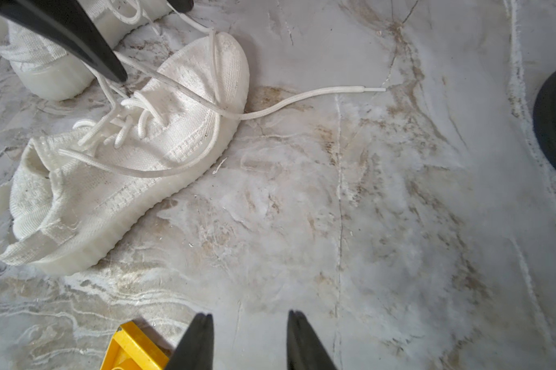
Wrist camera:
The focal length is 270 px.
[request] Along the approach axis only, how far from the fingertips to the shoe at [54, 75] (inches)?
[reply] It's 8.0 in.
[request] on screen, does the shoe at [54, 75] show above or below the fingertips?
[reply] In the picture, the shoe at [54, 75] is above the fingertips.
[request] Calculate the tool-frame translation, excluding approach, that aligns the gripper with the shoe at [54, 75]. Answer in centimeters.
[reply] Shift 18.7 cm left and 4.8 cm up.
